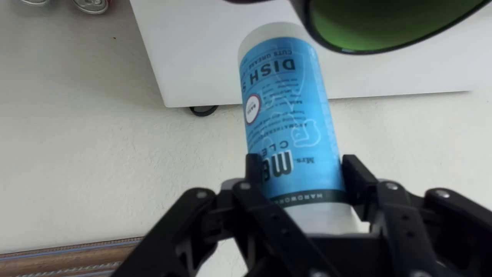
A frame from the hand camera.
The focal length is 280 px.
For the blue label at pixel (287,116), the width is 2.0 inches.
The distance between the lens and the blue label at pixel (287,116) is 6.3 inches.
